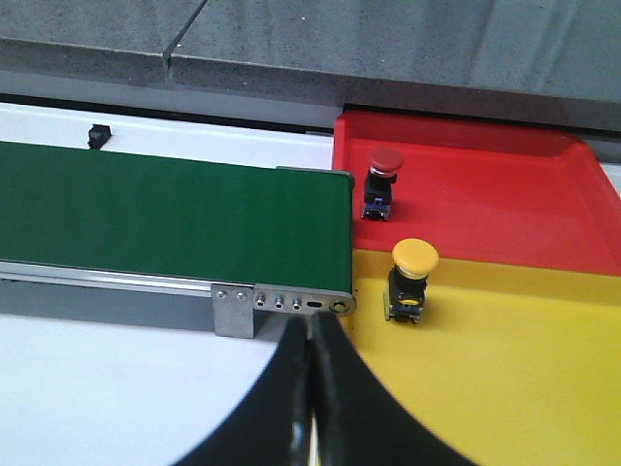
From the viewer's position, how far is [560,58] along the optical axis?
660 millimetres

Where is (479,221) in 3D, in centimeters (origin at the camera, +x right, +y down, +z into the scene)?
(19.3, 0.0, 53.8)

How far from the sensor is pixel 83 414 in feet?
1.176

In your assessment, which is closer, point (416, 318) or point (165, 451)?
point (165, 451)

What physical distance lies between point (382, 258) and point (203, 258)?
174mm

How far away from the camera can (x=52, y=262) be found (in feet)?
1.220

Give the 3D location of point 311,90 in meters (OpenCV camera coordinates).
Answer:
(0.005, -0.164, 0.601)

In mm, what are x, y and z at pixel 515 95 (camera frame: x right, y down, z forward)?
(250, -151, 579)

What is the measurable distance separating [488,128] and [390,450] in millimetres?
617

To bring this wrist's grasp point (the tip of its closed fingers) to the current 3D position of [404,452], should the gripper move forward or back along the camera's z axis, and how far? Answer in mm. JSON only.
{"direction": "back", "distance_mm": 55}

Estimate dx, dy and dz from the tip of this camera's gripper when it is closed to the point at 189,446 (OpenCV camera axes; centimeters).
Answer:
(-8.8, 12.9, 23.0)

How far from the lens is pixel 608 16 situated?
2.681ft

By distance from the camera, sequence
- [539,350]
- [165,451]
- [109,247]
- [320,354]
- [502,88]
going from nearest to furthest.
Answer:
[320,354], [165,451], [109,247], [539,350], [502,88]

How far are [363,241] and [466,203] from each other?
6.56 inches

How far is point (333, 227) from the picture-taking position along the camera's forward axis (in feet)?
1.382

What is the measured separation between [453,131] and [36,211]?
48.6 cm

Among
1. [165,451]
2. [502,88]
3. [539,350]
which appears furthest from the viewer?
[502,88]

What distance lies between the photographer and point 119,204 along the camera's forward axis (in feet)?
1.390

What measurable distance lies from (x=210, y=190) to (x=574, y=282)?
0.352 meters

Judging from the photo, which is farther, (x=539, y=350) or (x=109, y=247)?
(x=539, y=350)

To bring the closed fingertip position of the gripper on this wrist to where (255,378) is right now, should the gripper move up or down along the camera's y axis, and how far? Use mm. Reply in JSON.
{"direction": "down", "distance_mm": 95}

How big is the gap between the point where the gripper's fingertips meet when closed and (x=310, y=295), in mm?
253

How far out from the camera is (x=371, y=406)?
74 mm

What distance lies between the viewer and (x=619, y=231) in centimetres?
50.7

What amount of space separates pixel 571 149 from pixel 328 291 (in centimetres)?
43.2

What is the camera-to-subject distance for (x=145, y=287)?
376 millimetres

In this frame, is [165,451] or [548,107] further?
[548,107]
